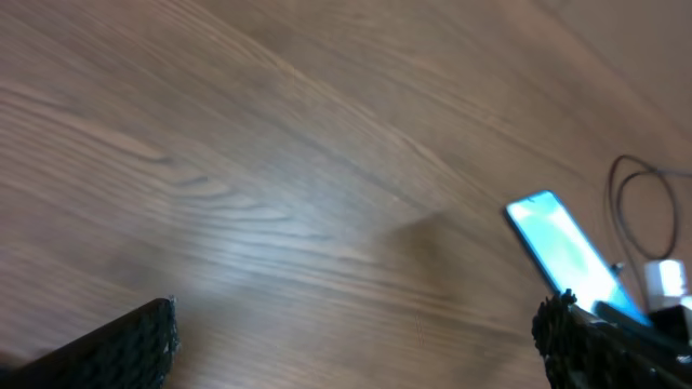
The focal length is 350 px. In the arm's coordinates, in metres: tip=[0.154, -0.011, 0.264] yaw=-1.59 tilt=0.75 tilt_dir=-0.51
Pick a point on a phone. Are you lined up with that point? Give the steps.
Phone: pixel (573, 266)
Where the gripper would land if lowered vertically: (231, 275)
Gap right in the picture ≈ 0.262 m
Gap up in the picture ≈ 0.013 m
Picture right, in the arm's axes = (cos(yaw), sin(yaw)) = (cos(-1.59), sin(-1.59)) = (-0.019, -1.000)
Picture up, in the arm's axes = (-sin(yaw), cos(yaw)) = (1.000, -0.019)
Move = gap right * picture right + gap up * picture up = 0.262 * (-0.019, -1.000) + 0.013 * (1.000, -0.019) = (0.008, -0.262) m
Target = tip + move = (0.154, -0.011) + (0.008, -0.262) = (0.162, -0.273) m
Distance to move = sqrt(0.008^2 + (-0.262)^2) = 0.262 m
Lined up (within 0.02 m)? 0.262 >= 0.02, so no
